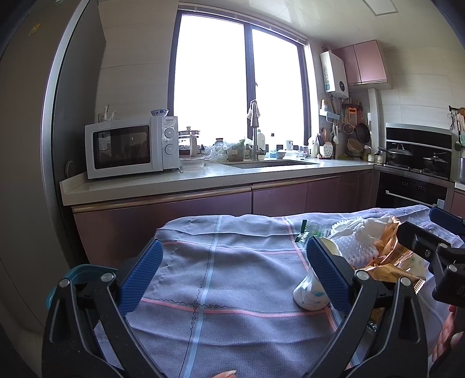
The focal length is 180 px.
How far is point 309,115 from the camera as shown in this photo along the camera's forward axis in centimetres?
174.2

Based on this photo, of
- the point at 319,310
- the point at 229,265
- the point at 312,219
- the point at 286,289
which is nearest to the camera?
the point at 319,310

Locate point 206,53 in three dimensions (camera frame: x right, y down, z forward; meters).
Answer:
(-0.230, -1.115, 1.171)

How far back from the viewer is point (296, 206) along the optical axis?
0.881 m

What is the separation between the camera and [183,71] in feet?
3.730

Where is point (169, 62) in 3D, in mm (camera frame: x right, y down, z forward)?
(-458, -875, 967)

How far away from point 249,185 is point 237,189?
0.062m

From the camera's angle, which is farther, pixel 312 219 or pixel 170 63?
pixel 170 63

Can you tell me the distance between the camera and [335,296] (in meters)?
0.066

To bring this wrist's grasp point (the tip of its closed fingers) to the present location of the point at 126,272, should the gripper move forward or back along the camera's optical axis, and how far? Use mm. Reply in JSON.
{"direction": "back", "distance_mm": 61}

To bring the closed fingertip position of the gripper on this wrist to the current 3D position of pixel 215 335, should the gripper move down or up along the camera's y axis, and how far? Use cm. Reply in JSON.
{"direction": "down", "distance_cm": 13.1}

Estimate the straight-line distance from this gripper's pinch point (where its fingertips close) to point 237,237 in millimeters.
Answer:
242

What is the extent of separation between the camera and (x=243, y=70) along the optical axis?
1338 millimetres

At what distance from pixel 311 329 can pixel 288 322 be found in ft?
0.103

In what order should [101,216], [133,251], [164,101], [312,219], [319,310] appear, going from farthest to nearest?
[164,101] > [133,251] > [101,216] > [312,219] > [319,310]

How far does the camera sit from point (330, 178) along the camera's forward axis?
0.993m

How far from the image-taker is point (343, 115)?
1779 mm

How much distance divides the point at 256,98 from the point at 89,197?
1.473 m

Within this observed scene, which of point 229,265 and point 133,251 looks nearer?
point 229,265

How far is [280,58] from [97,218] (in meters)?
2.020

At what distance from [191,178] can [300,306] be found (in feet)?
1.753

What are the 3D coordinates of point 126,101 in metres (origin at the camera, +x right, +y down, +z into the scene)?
(-0.699, -0.559, 0.901)

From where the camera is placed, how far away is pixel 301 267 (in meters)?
0.271

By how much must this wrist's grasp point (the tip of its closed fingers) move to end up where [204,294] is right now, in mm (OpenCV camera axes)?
(-41, 111, 79)

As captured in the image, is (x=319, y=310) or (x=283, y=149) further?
(x=283, y=149)

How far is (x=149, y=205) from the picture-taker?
56.7cm

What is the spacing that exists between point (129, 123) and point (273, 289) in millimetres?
789
